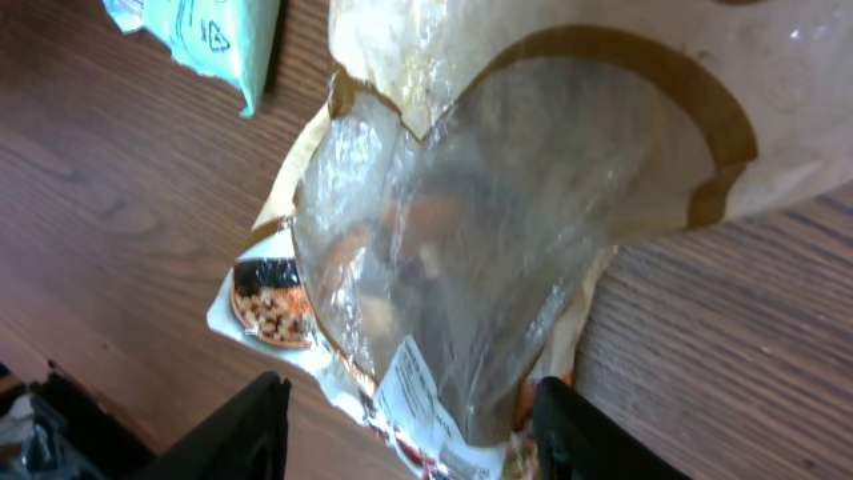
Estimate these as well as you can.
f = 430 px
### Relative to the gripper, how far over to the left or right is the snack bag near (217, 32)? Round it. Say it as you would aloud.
seven centimetres to the left

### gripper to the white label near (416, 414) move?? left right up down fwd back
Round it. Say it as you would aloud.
zero centimetres to the left, three centimetres down, two centimetres forward

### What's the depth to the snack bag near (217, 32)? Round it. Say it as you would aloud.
fourteen centimetres

